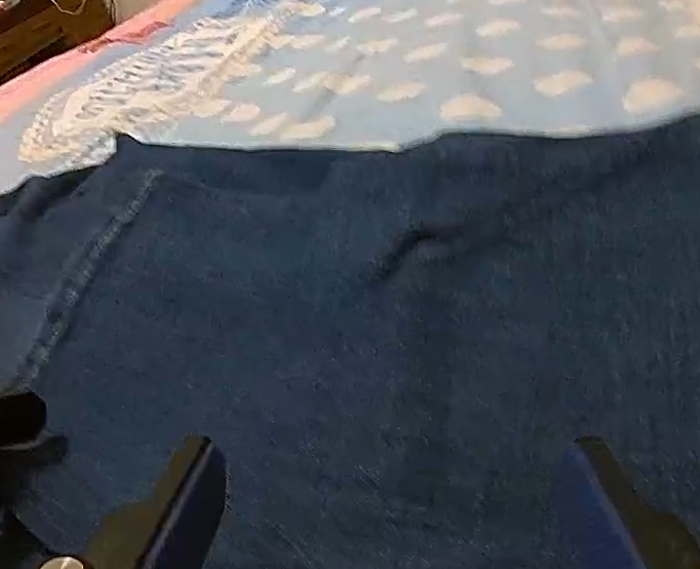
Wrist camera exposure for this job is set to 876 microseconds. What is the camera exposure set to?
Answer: The camera exposure is set to 876 microseconds.
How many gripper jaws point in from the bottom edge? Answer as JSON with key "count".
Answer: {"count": 2}
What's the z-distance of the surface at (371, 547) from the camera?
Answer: 12.6 centimetres
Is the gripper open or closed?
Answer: It is open.
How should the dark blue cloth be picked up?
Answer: Pinch a fold and lift gently.
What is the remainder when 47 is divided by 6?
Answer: The remainder is 5.
